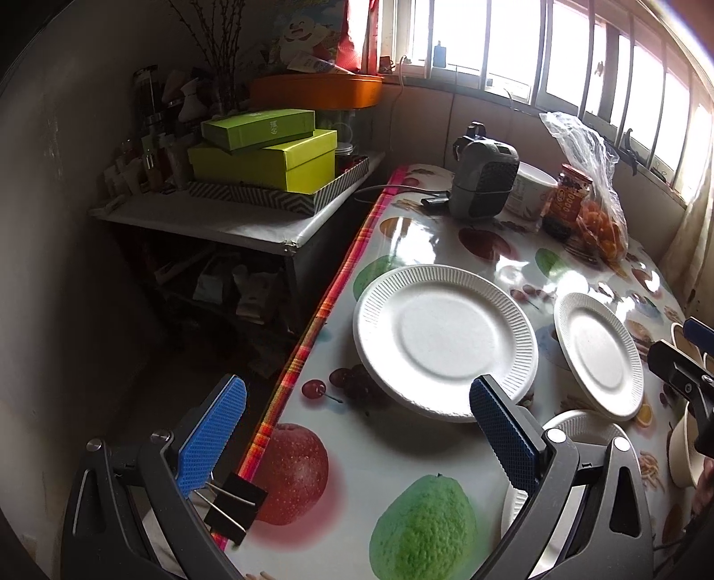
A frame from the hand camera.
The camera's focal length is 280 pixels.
distance the spot at (234, 228) and the spot at (374, 314)
In centimeters, please. Roughly is fine. Tell me briefly. -> That's roughly 27 centimetres.
Work out how far the binder clip @ (232, 499) is from the camera's viewpoint. In centimeters, please. Roughly is fine. Tell me briefly. -> Around 14 centimetres.
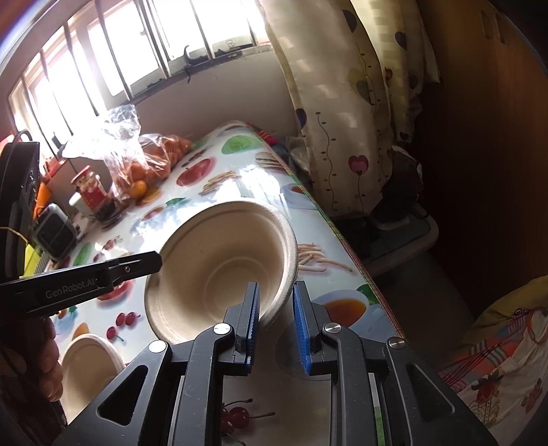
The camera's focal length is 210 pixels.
distance the patterned curtain @ (343, 103) and the spot at (269, 227)
In centimeters, please. Roughly is fine. Tell me briefly. -> That's roughly 31 centimetres.
Work out how far the patterned curtain @ (343, 103) is from the camera's viewpoint. In centimeters, please. Roughly is fine. Tell me briefly. -> Around 32 centimetres.
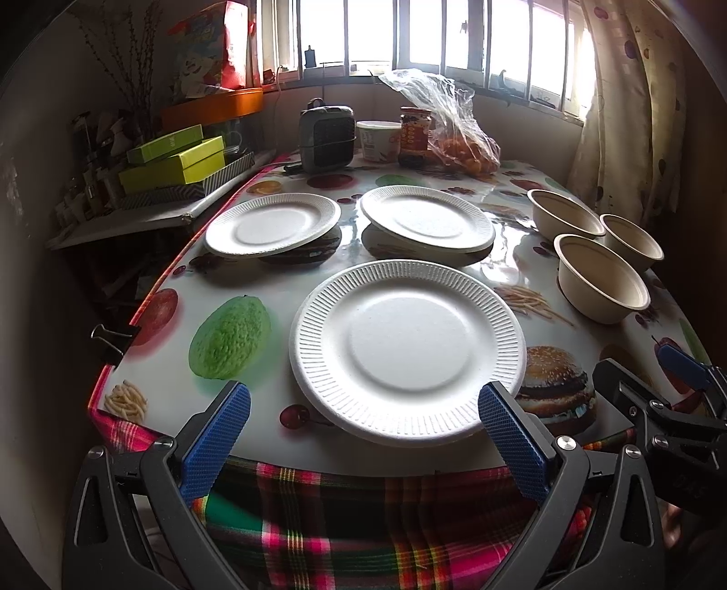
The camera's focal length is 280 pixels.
distance the spot at (200, 244) and the small grey heater @ (326, 139)
In centimeters, please. Roughly is fine. Tell me briefly. -> That's roughly 30 centimetres.
Work out how far the jar @ (415, 136) is from the camera's viewpoint. In centimeters, please. Roughly is fine. Tell me briefly. -> Around 49 centimetres.
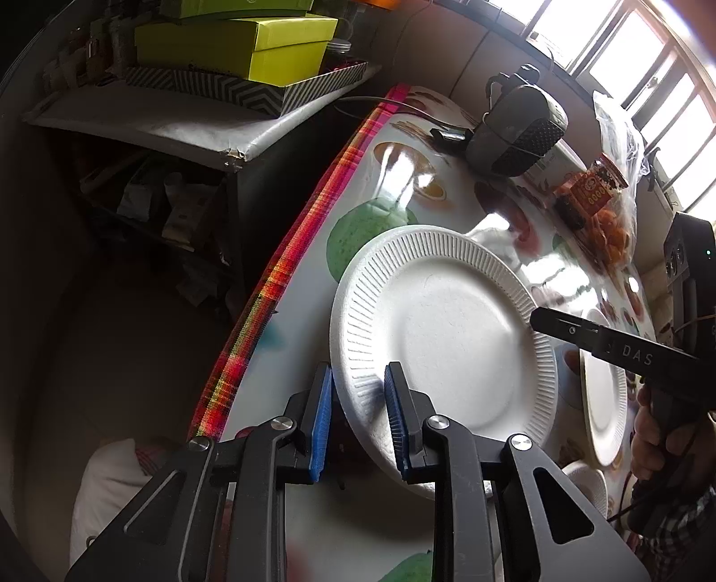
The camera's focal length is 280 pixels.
distance the white ribbed paper plate @ (443, 331) and the spot at (470, 240)
In centimeters, please. Roughly is fine. Tell me briefly. -> That's roughly 7 centimetres.
Work out how far the spot at (470, 240) is from the camera's viewpoint. In centimeters, please. Roughly is fine. Tell me briefly. -> Around 19 centimetres.
